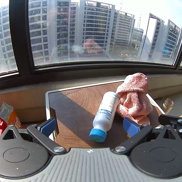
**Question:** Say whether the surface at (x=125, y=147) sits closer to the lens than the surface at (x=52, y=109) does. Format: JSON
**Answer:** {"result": true}

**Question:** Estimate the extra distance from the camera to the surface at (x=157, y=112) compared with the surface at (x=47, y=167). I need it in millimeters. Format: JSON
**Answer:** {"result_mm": 325}

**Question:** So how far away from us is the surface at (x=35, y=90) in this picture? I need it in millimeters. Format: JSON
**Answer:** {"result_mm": 428}

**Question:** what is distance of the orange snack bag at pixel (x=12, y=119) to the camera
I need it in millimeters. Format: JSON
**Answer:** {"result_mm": 335}

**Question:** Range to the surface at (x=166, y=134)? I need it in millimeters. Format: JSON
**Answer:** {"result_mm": 75}

